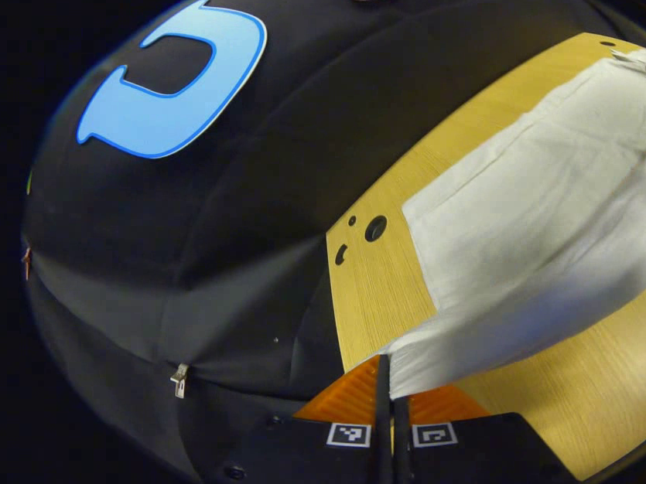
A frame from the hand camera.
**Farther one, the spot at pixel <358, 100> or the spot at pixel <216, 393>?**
spot at pixel <216, 393>

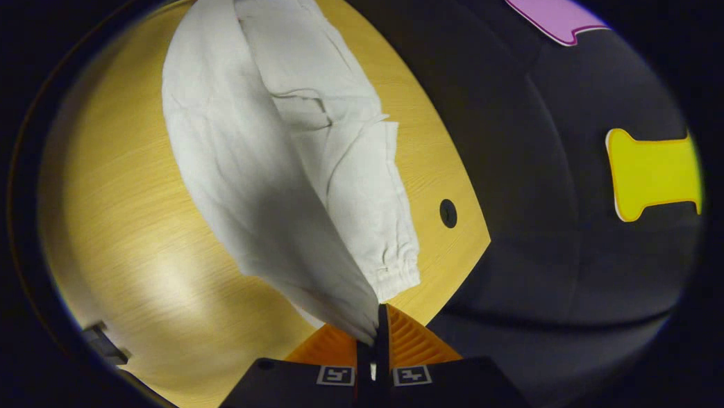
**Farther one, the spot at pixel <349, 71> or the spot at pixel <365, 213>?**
spot at pixel <349, 71>

